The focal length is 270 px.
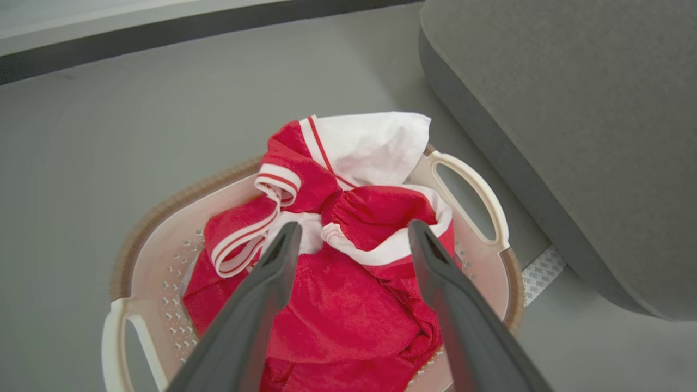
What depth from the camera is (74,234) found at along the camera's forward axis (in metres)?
0.317

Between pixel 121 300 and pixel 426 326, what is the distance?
0.763 feet

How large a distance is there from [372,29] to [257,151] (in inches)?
15.73

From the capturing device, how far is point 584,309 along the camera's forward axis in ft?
1.336

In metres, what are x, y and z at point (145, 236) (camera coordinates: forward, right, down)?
(0.198, -0.156, 0.022)

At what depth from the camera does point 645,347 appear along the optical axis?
40.1cm

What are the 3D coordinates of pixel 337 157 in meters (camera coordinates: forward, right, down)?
(0.257, -0.013, -0.048)

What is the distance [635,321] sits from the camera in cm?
41.2

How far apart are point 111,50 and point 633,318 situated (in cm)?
95.0

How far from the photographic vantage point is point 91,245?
0.317 meters

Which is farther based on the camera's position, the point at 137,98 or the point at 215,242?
the point at 137,98

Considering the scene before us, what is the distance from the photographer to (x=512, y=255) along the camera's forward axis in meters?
0.241

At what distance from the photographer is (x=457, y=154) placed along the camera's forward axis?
471 mm

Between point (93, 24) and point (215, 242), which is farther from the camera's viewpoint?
point (93, 24)

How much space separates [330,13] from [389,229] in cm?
52.1

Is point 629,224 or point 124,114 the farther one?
point 124,114

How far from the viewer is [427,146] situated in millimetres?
276

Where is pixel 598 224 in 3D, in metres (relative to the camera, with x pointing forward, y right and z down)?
(0.312, 0.295, 0.021)

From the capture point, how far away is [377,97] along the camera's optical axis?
50.1 cm

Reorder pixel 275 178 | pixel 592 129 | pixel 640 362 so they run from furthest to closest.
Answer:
pixel 640 362, pixel 592 129, pixel 275 178

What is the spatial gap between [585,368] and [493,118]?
388 mm

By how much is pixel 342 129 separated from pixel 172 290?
204 millimetres

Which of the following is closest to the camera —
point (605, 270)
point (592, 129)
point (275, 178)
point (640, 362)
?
point (275, 178)
